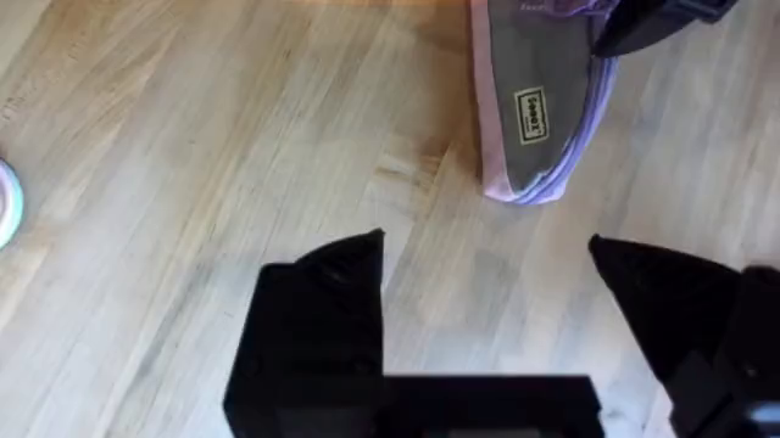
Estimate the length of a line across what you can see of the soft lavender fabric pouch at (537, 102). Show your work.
Actual size ≈ 9.3 cm
Edge pixels: (478, 102), (606, 102)
Size in pixels = 606 - 478 = 128 px
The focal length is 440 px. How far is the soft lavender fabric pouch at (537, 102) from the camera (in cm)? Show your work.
Distance = focal length · actual size / size in pixels = 440 · 9.3 / 128 = 32.0 cm
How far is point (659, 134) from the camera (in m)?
0.386
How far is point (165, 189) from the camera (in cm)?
32.8
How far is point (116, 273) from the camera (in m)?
0.317
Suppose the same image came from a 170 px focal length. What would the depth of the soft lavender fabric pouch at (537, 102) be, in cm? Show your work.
Distance = focal length · actual size / size in pixels = 170 · 9.3 / 128 = 12.4 cm
